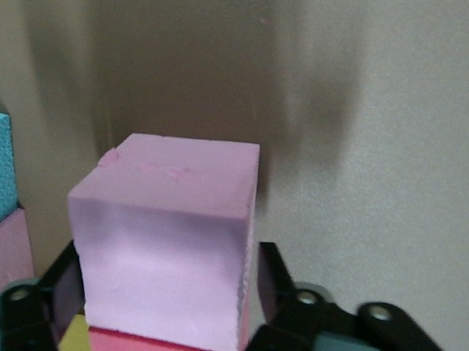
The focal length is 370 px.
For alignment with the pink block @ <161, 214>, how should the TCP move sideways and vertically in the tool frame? 0.0 inches left and 1.6 inches up
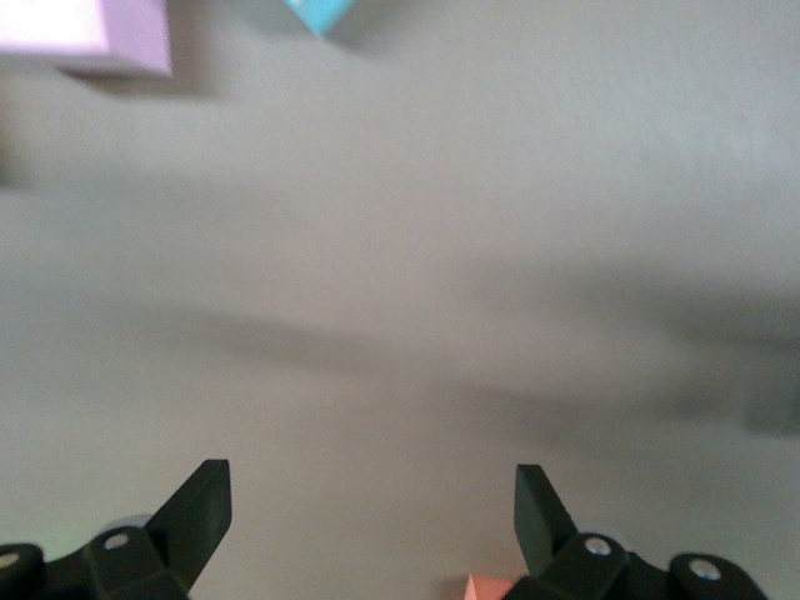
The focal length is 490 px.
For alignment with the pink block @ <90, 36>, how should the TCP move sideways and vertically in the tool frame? 4.8 inches left and 6.8 inches up
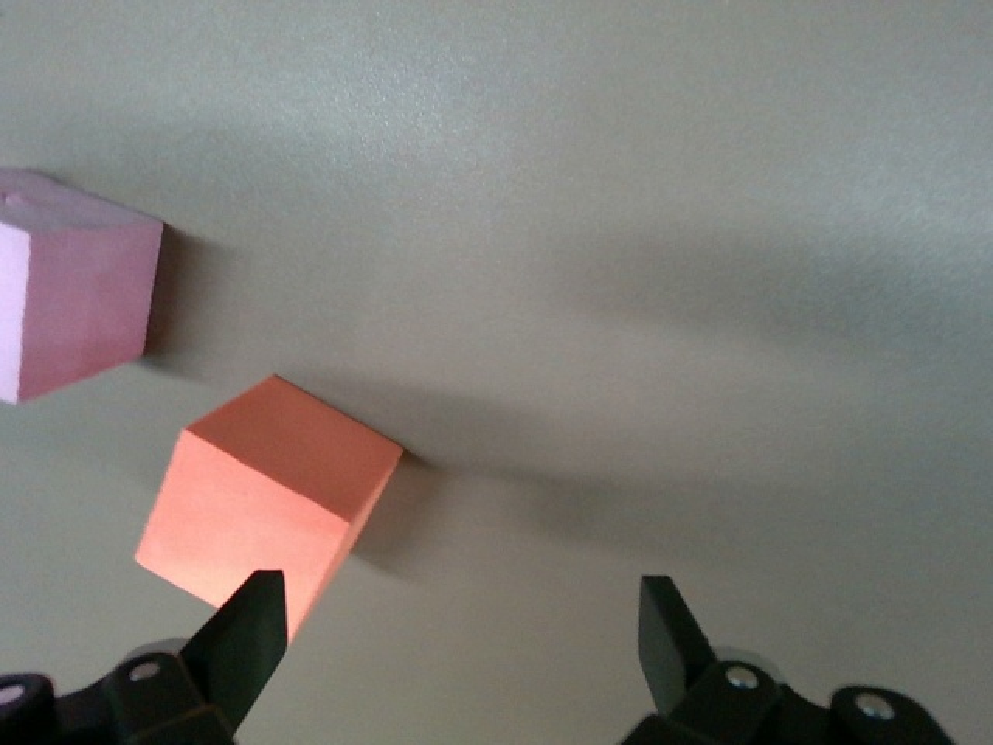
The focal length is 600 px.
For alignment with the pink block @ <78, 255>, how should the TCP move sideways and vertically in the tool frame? 5.1 inches left and 3.9 inches up
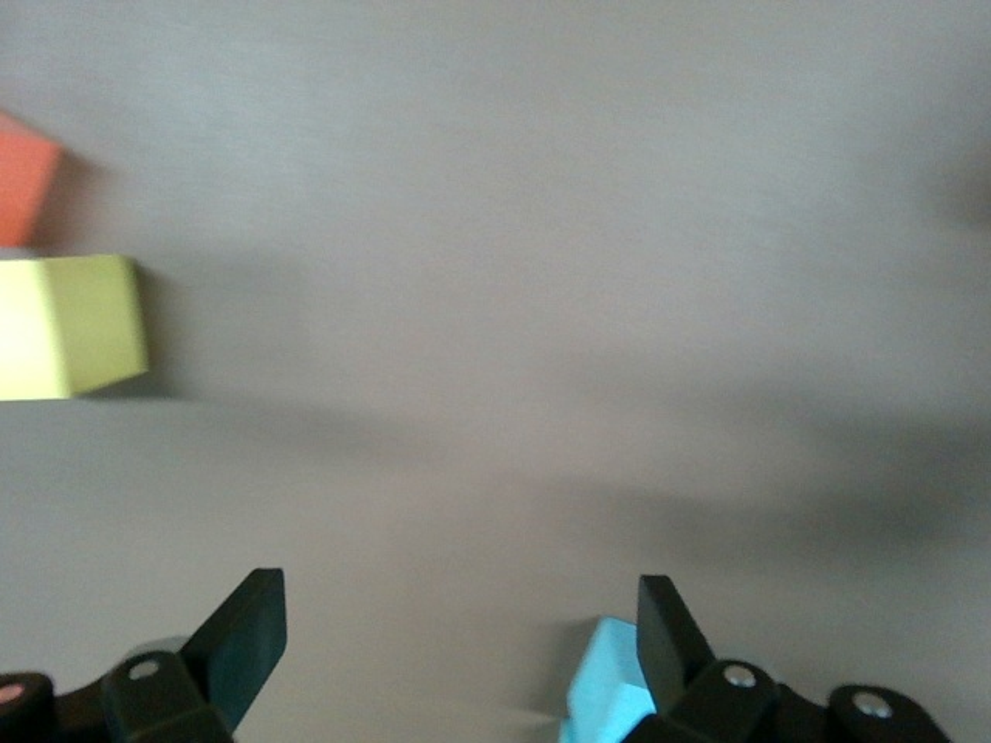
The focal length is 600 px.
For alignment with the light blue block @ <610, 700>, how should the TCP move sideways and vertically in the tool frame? 2.6 inches right and 4.5 inches down
